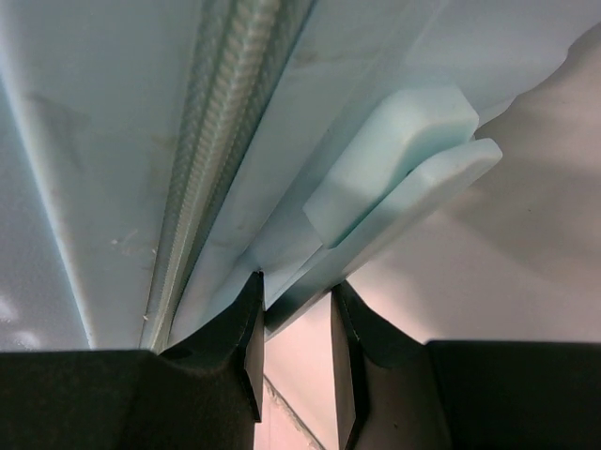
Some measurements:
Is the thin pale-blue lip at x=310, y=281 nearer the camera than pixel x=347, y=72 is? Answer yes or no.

No.

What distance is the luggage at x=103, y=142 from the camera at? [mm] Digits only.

60

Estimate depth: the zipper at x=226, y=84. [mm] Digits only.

57

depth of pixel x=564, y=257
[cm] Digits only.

13.1

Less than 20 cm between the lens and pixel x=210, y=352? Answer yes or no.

Yes.

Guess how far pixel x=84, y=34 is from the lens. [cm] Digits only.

4.6

